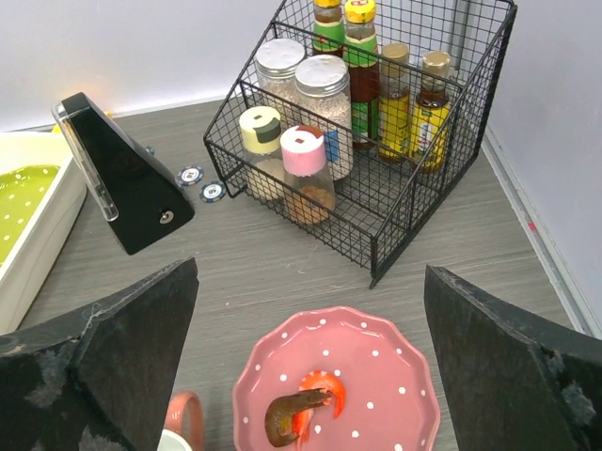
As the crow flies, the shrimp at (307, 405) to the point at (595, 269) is 350 mm.
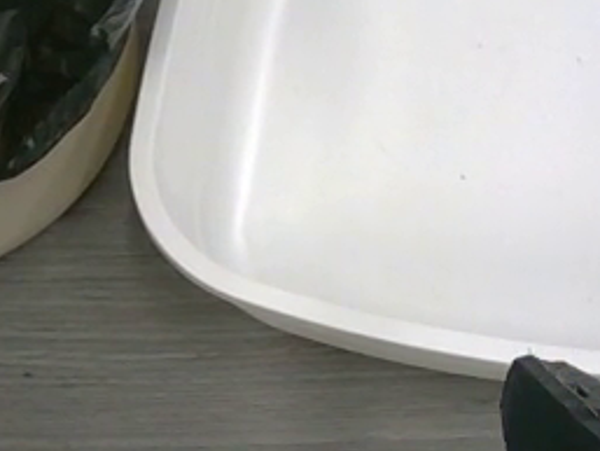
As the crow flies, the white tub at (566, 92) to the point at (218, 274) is 208 mm.
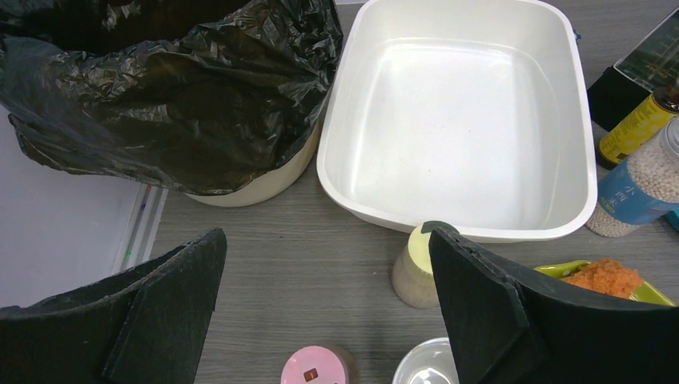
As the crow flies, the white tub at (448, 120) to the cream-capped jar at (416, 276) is 259 mm.
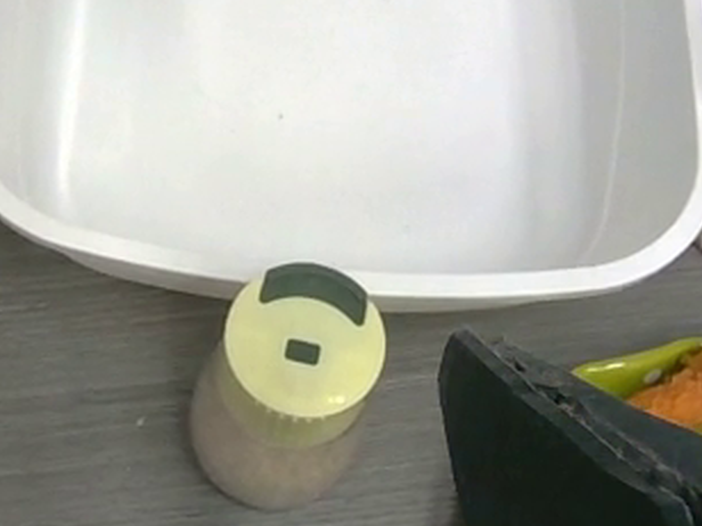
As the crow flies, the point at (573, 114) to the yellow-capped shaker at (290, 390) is 229 mm.
